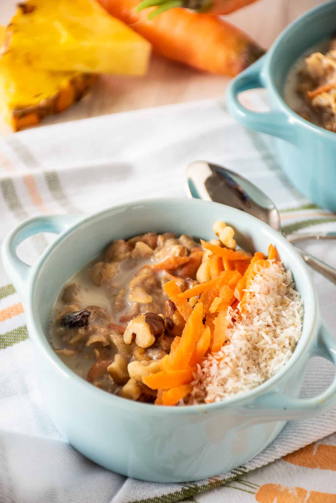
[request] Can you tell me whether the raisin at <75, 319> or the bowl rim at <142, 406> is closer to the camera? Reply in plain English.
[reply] the bowl rim
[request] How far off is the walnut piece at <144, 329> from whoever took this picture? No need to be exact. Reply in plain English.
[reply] It's 15 inches away.
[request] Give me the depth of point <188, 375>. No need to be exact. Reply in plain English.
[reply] Somewhere near 14 inches.
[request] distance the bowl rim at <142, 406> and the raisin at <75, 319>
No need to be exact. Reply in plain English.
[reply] About 3 inches apart.
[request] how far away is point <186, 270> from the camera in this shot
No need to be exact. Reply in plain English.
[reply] The depth is 17 inches.
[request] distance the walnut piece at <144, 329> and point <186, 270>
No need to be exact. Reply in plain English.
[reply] It's about 2 inches.
